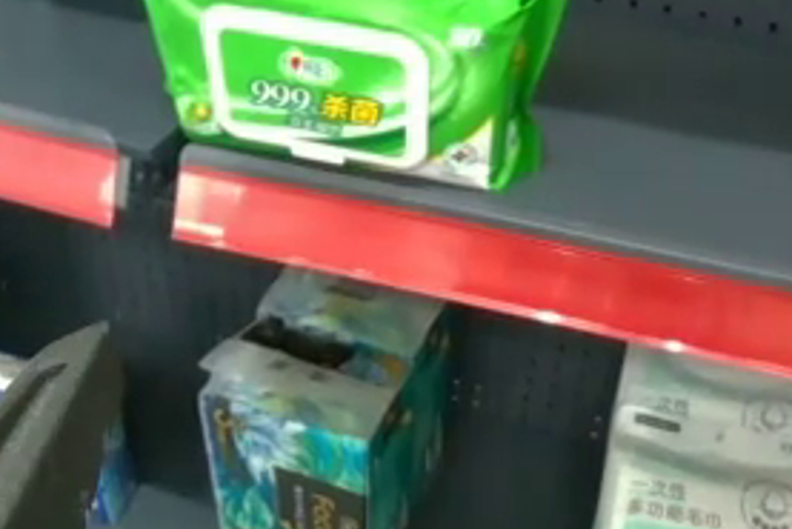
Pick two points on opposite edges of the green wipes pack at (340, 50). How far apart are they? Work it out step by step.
Real size ~ 18.6 cm
Edges: (155, 30), (539, 72)
Size in the image = sqrt((539 - 155)**2 + (72 - 30)**2) = 386 px
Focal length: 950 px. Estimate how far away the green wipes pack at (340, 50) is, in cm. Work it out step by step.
Distance from the camera = focal length * real size / size in the image = 950 * 18.6 / 386 = 45.8 cm
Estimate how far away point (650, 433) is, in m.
0.745
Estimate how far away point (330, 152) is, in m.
0.468
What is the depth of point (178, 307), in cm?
89.8
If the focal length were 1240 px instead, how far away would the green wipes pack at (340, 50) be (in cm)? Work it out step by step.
Distance from the camera = focal length * real size / size in the image = 1240 * 18.6 / 386 = 59.8 cm
